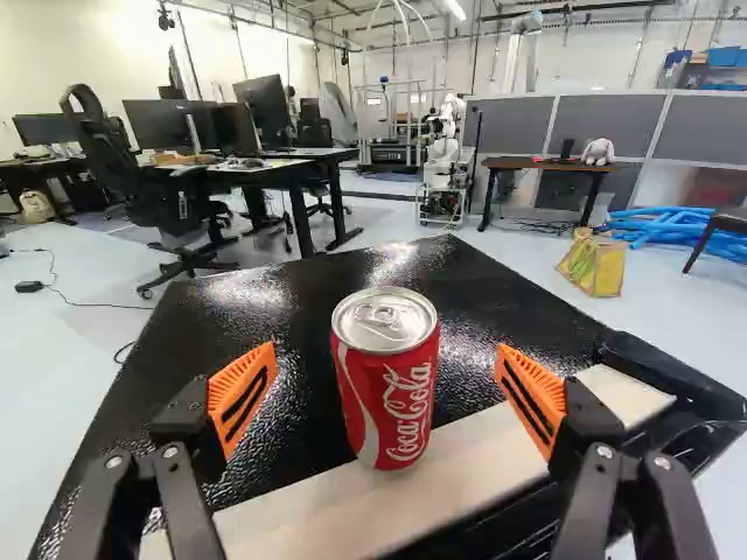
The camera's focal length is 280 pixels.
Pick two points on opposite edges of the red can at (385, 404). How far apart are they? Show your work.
Actual size ≈ 11.2 cm
Edge pixels: (385, 287), (385, 470)
Size in the image = 470 - 287 = 183 px
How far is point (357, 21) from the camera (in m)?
5.98
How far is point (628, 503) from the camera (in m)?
0.10
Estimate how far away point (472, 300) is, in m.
0.34
